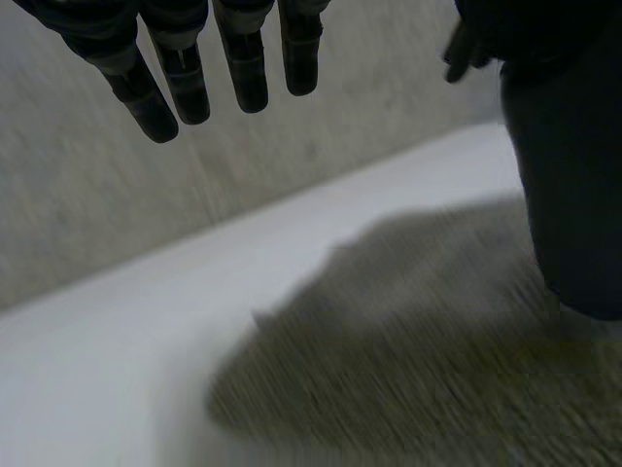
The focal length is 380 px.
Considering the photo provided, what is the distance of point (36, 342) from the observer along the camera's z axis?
38.6 cm

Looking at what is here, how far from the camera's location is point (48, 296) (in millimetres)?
551

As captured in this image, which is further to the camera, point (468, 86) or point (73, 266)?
point (468, 86)

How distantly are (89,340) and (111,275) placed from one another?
216 mm

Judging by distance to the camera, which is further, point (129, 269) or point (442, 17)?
point (442, 17)

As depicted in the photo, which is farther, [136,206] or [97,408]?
[136,206]

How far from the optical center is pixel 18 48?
494 millimetres

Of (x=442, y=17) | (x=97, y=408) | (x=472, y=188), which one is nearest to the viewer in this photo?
(x=97, y=408)

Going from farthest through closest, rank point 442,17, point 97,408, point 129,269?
point 442,17, point 129,269, point 97,408

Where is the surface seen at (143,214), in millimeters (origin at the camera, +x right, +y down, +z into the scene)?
(-267, -35, 602)

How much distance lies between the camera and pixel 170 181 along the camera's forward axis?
0.61 metres

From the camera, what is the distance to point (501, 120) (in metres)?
0.95

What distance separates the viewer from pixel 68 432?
228 mm

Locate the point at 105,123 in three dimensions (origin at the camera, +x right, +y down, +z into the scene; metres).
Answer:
(-0.303, -0.167, 0.555)

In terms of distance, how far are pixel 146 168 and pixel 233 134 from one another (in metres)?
0.15

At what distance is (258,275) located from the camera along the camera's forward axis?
38.3cm

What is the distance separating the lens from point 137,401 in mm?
239

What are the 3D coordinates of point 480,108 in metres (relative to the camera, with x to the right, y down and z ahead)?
(0.405, -0.308, 0.911)

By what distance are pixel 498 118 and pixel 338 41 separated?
0.48 meters

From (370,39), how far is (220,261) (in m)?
0.54

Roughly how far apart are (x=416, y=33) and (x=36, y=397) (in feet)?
2.79

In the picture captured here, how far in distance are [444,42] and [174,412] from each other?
88.0 centimetres

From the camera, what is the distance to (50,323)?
1.414 feet
